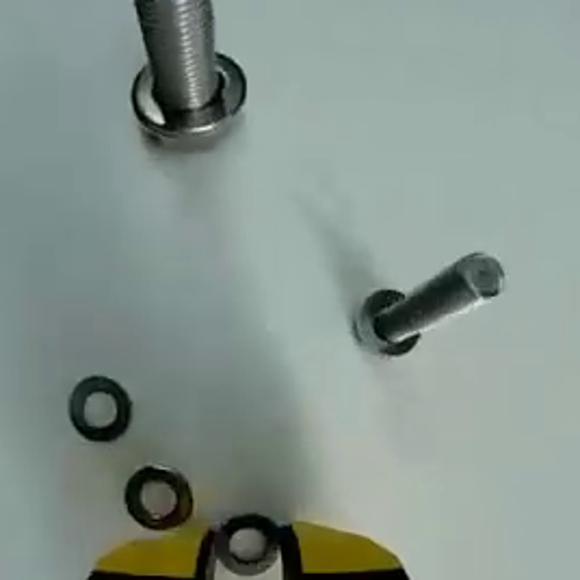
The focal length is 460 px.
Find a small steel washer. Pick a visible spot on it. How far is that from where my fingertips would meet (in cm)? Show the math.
Where the fingertips would meet: pixel (265, 511), depth ≈ 12.8 cm
Small steel washer: pixel (94, 386), depth ≈ 13.1 cm
Forward = object depth - fingertip depth = 13.1 - 12.8 = 0.3 cm
Right of the fingertips ≈ -5.1 cm
Down from the fingertips ≈ -3.8 cm
Distance = √(forward² + right² + down²) = √(0.3² + (-5.1)² + (-3.8)²) = 6.4 cm
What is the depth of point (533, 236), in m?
0.14
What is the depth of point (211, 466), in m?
0.13
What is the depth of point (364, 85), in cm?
14.8
